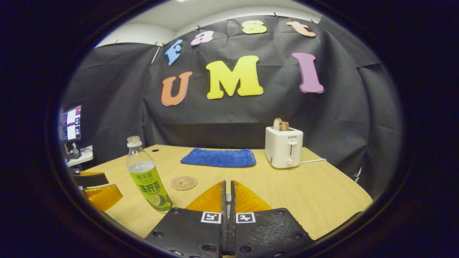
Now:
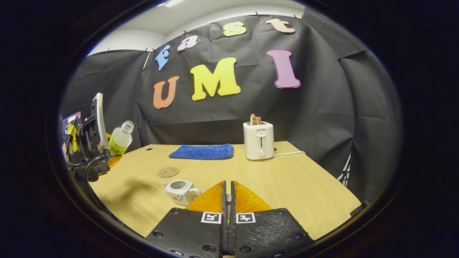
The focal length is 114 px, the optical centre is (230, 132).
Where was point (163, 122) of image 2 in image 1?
[172, 121]
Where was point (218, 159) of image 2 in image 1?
[240, 168]
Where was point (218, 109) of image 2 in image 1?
[237, 110]
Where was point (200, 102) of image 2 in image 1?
[217, 101]
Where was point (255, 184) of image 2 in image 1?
[291, 197]
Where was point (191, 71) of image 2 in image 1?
[207, 67]
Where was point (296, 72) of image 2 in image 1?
[319, 77]
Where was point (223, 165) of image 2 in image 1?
[246, 174]
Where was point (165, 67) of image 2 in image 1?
[176, 62]
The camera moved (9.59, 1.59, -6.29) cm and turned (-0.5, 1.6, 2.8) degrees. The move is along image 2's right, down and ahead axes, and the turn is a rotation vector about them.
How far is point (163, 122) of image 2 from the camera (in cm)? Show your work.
Match in image 1: (172, 121)
Lens distortion: too large to triangulate
Estimated depth ≈ 87.2 cm
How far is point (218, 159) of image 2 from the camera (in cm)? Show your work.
Match in image 1: (240, 168)
Lens distortion: too large to triangulate
Estimated depth ≈ 52.1 cm
